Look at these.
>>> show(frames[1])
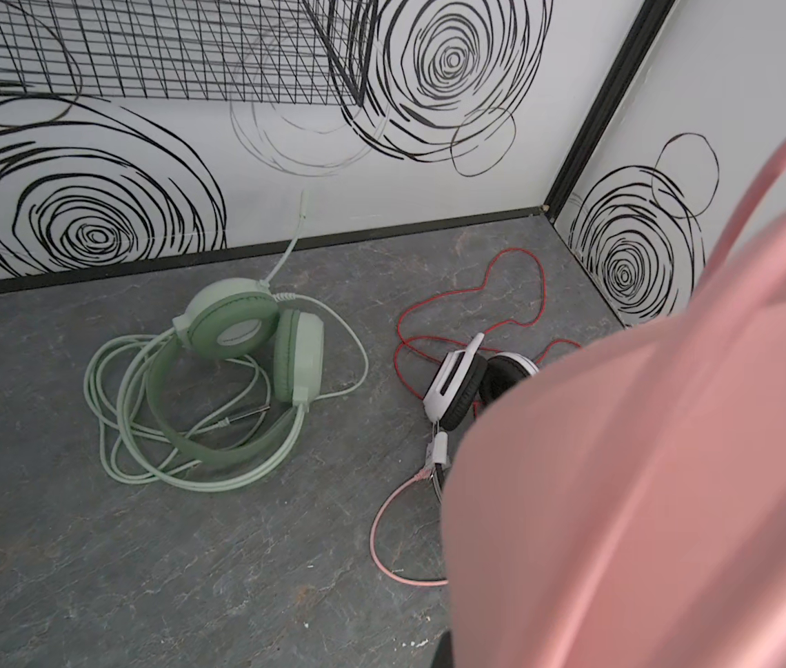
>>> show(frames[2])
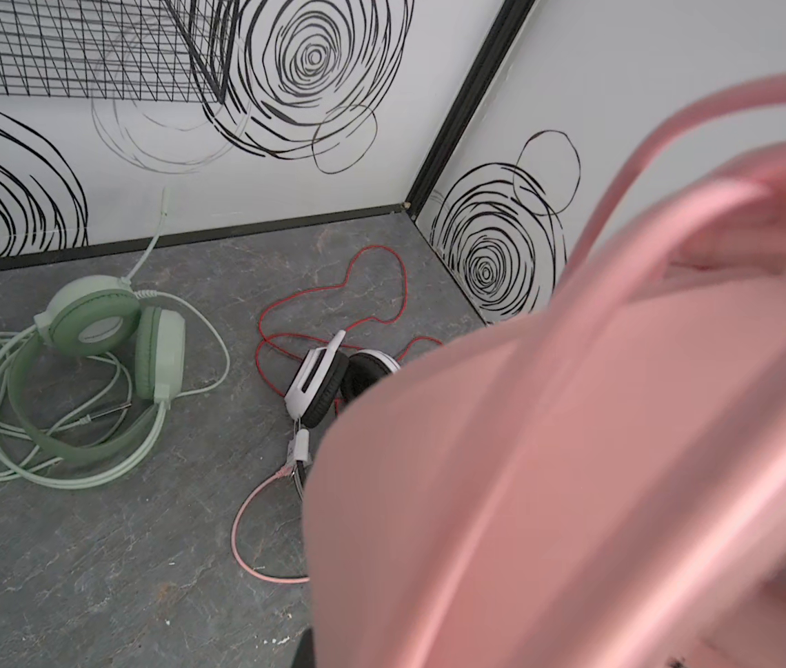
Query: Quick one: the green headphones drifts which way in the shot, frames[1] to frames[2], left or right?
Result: Left
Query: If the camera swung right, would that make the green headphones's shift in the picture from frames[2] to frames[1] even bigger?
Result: No
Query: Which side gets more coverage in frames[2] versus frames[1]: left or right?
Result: Right
